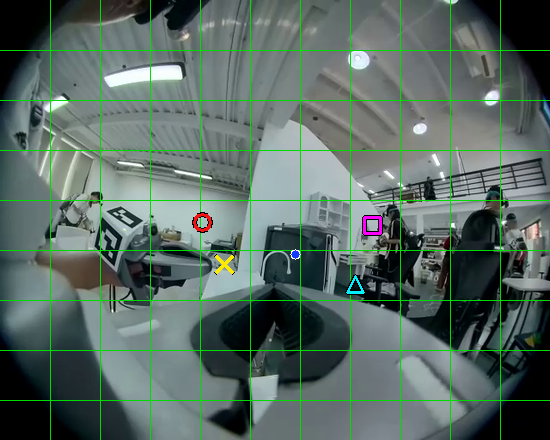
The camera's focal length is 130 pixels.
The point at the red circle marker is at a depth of 4.1 m.
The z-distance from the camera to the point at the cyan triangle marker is 1.3 m.
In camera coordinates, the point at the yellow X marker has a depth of 1.5 m.
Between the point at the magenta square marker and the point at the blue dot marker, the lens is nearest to the point at the blue dot marker.
